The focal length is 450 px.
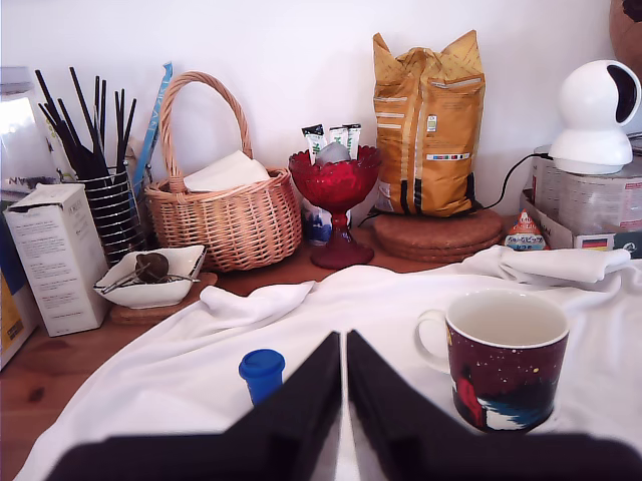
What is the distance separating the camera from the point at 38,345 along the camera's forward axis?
530mm

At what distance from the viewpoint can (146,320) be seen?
55.0cm

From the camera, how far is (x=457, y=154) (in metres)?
0.666

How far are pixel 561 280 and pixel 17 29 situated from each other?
33.36 inches

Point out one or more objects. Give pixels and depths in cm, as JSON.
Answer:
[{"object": "yellow bag", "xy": [427, 125], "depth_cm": 65.1}, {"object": "utensil holder", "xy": [111, 205], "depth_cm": 61.3}, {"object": "white dish", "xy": [151, 281], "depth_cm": 56.8}, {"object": "wicker basket", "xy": [226, 215], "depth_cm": 62.2}, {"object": "blue coffee capsule", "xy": [262, 373], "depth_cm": 35.9}, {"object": "red coffee cup", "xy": [506, 361], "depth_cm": 29.7}]

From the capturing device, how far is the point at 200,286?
23.96 inches

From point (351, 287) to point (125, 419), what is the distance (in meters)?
0.272

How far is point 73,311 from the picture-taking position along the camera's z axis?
53.2 cm

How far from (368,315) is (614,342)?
0.221 m

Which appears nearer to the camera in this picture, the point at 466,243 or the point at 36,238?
the point at 36,238

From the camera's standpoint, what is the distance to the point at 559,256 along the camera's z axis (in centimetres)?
52.7

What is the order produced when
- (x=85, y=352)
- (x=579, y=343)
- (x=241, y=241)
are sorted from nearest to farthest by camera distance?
(x=579, y=343), (x=85, y=352), (x=241, y=241)

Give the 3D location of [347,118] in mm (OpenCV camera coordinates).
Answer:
(38, -197, 745)

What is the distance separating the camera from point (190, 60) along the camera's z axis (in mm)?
713

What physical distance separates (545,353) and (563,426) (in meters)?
0.072

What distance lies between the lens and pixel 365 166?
62.4 centimetres

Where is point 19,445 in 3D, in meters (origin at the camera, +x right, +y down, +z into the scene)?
(-0.252, 0.171, 0.374)

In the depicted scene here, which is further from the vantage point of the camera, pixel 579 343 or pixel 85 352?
pixel 85 352
